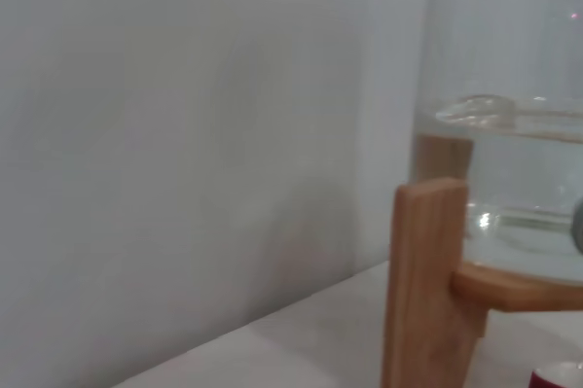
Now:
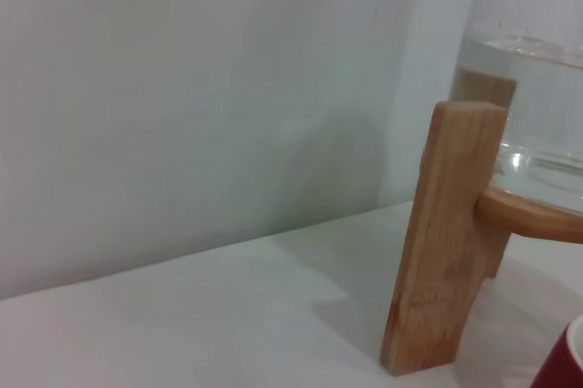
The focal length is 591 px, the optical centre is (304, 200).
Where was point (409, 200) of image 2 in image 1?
[384, 261]
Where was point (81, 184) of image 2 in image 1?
[40, 308]
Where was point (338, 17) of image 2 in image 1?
[287, 96]
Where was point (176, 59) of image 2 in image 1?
[127, 165]
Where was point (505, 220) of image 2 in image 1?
[482, 296]
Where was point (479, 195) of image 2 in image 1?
[452, 274]
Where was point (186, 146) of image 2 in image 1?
[148, 249]
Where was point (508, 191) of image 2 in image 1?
[481, 263]
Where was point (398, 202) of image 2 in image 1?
[375, 263]
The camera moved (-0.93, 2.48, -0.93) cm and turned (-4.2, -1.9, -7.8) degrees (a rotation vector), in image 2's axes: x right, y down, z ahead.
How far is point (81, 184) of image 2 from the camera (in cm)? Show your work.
Same point in image 1: (40, 308)
Lens distortion: small
With the camera's turn undone = (40, 308) rotated by (4.2, 1.9, 7.8) degrees = (56, 228)
Shift in y = 228 - 184 = 44 px
Pixels from centre = 228 - 200 = 28 px
Depth = (focal length * move down - pixels from centre * move ahead) / shift = (591 * 2.48 - 28 * (-0.93)) / 44 = (1465.68 - (-26.04)) / 44 = 1491.72 / 44 = 33.9 cm
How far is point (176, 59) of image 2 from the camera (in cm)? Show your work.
Same point in image 1: (127, 165)
Lens distortion: small
With the camera's turn undone = (127, 165) rotated by (4.2, 1.9, 7.8) degrees = (156, 99)
Shift in y = 99 - 59 = 40 px
Pixels from centre = 99 - 200 = -101 px
Depth = (focal length * move down - pixels from centre * move ahead) / shift = (591 * 2.48 - (-101) * (-0.93)) / 40 = (1465.68 - 93.93) / 40 = 1371.75 / 40 = 34.3 cm
